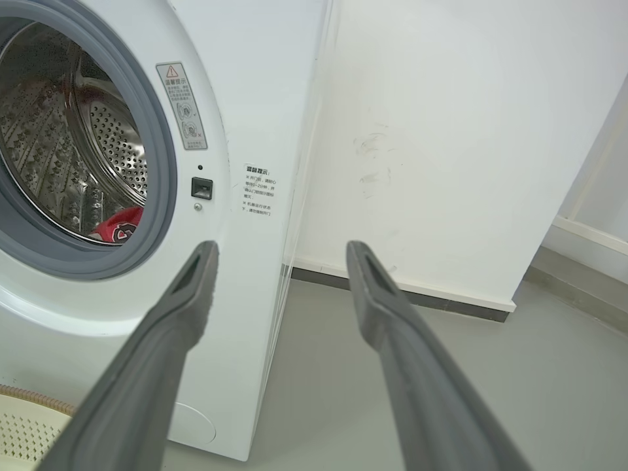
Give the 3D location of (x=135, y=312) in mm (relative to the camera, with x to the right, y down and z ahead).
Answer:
(-245, 106, 416)

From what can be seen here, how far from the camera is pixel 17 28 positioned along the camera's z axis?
0.333 meters

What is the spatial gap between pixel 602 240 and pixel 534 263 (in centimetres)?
25.3

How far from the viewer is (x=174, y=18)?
25.8cm

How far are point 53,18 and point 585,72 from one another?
3.243 ft

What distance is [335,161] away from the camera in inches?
35.08

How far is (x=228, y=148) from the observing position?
0.955 ft

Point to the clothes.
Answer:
(122,229)

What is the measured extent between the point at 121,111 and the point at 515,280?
112.8 centimetres

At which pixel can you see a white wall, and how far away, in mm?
(449, 130), 834 mm

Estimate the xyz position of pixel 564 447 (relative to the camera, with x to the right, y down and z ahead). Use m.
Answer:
(0.517, 0.438, 0.697)

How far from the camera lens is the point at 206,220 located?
0.346m

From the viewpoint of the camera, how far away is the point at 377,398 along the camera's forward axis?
2.347ft

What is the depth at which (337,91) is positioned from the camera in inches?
32.12

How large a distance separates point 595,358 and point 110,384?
4.245ft

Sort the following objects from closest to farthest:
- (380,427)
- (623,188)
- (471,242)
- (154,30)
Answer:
1. (154,30)
2. (380,427)
3. (471,242)
4. (623,188)

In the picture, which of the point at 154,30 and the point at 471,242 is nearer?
the point at 154,30

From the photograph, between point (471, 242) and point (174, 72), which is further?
point (471, 242)

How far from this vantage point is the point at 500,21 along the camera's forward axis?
2.374 ft
